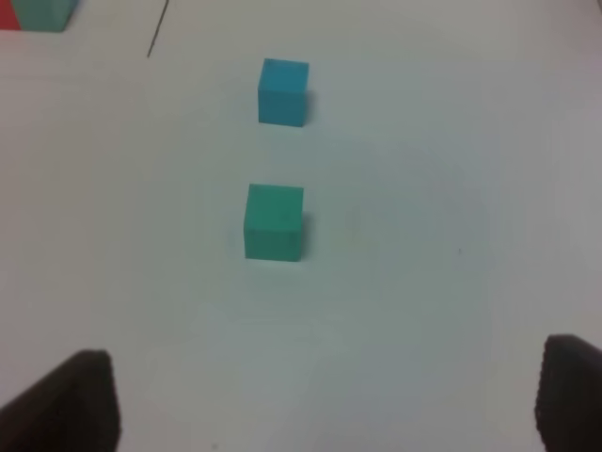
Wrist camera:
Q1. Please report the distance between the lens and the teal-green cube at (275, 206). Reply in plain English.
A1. The distance from the camera to the teal-green cube at (275, 206) is 40.5 centimetres.

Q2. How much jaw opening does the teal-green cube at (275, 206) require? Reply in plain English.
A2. To grasp the teal-green cube at (275, 206), the gripper must open about 4.0 centimetres.

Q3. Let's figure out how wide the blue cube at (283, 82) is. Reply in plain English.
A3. The estimated width of the blue cube at (283, 82) is 4.1 centimetres.

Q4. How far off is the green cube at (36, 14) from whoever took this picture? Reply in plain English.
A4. The photo places the green cube at (36, 14) at a depth of 54.8 centimetres.

